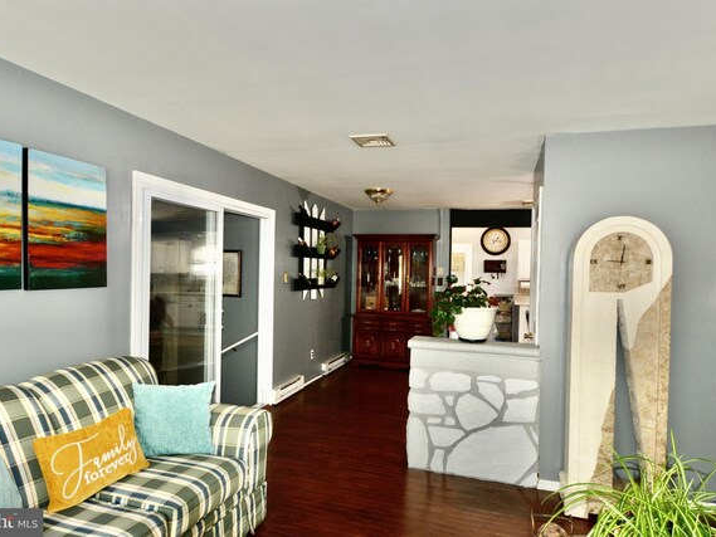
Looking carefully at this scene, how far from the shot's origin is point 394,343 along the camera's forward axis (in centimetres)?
674

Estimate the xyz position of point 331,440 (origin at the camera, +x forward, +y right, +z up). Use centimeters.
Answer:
(395, -22, -144)

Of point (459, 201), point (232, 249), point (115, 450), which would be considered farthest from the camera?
point (459, 201)

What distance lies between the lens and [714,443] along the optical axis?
288 centimetres

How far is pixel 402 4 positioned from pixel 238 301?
3692 mm

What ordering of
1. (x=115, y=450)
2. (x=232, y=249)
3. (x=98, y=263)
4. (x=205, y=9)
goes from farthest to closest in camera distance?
1. (x=232, y=249)
2. (x=98, y=263)
3. (x=115, y=450)
4. (x=205, y=9)

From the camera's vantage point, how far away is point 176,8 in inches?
67.7

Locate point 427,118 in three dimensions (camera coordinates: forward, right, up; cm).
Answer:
(289, 42, 91)

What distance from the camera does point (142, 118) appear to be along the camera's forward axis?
3.02 metres

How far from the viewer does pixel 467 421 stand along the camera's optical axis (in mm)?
3362

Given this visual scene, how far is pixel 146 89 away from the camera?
2.52 meters

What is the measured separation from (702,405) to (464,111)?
2302 millimetres

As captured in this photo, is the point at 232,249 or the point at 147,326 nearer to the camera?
the point at 147,326

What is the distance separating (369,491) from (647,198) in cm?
259

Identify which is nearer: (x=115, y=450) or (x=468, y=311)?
(x=115, y=450)

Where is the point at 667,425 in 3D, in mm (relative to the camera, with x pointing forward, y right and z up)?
(2899, 1895, -962)

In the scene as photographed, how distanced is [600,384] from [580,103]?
1.63 metres

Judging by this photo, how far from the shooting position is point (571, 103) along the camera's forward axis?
2.57 metres

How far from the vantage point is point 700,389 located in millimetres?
2899

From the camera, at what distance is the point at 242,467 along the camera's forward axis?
96.1 inches

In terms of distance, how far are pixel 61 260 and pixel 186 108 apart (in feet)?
3.62

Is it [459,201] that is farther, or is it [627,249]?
[459,201]

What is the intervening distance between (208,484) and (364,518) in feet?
3.41
